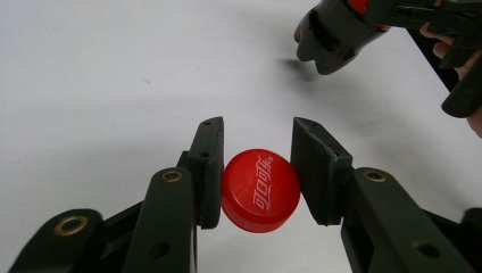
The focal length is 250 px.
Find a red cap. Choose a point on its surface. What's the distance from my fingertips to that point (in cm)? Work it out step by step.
Where the fingertips would meet: at (262, 153), depth ≈ 11.4 cm
Red cap: at (259, 189), depth ≈ 8.8 cm
Ahead = object depth - fingertip depth = 8.8 - 11.4 = -2.6 cm
Right of the fingertips ≈ -0.3 cm
Down from the fingertips ≈ 1.1 cm
Total distance = sqrt(ahead^2 + right^2 + down^2) = sqrt((-2.6)^2 + (-0.3)^2 + 1.1^2) = 2.8 cm
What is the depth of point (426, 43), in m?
0.516
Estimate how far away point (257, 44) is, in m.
0.260
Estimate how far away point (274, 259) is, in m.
0.174
